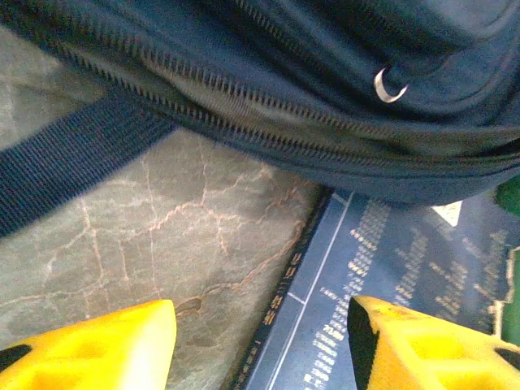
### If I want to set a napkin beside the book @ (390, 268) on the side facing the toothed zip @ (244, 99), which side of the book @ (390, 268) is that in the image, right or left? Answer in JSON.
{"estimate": "left"}

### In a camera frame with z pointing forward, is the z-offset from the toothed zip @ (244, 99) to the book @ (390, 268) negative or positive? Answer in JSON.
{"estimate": "positive"}

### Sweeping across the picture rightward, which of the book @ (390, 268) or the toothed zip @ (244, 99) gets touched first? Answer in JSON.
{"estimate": "the toothed zip"}

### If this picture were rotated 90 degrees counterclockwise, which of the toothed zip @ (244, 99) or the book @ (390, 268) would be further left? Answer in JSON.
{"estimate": "the toothed zip"}

